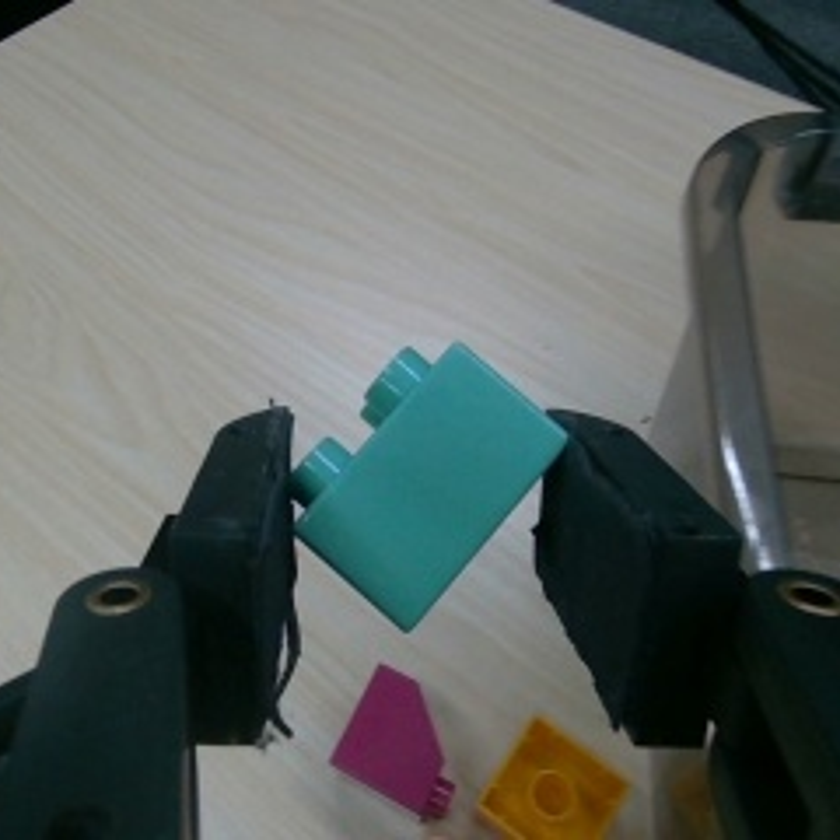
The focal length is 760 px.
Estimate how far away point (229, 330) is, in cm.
33.6
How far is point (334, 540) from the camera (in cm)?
8.6
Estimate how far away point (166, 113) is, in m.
0.422
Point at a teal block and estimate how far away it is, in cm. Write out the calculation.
Pixel: (407, 502)
Endpoints: (337, 569), (498, 380)
Size in pixels = √((498 − 337)² + (569 − 380)²) = 248 px
Real size ≈ 2.8 cm
Depth = focal length × real size ÷ size in pixels = 760 × 2.8 ÷ 248 = 8.6 cm
